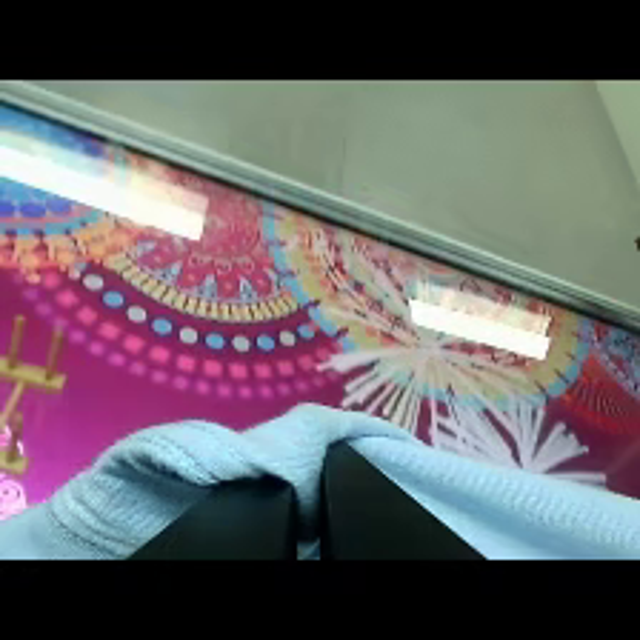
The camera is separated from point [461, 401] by 0.95 meters.
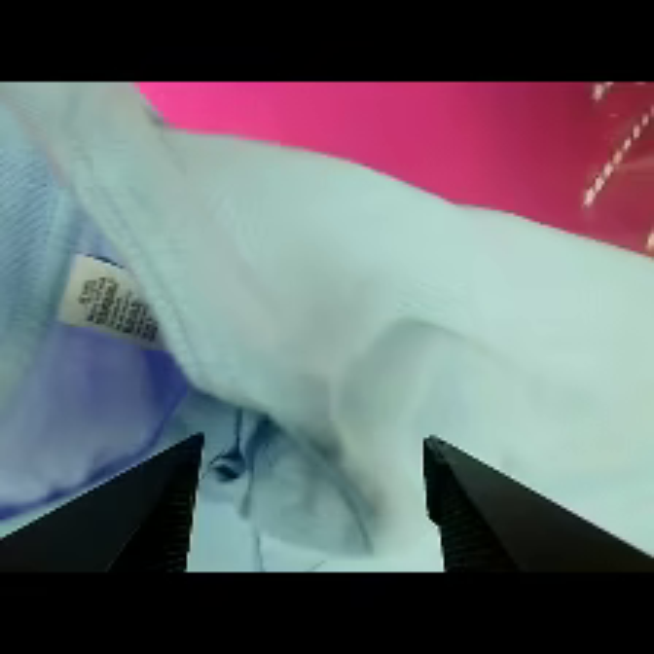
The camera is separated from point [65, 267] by 0.22 meters.
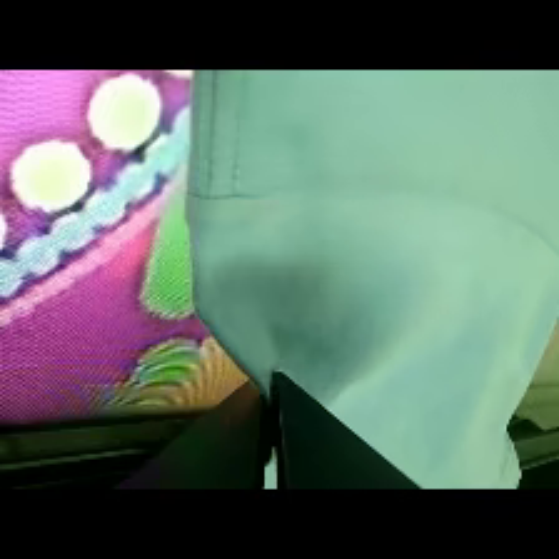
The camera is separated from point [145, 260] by 0.15 meters.
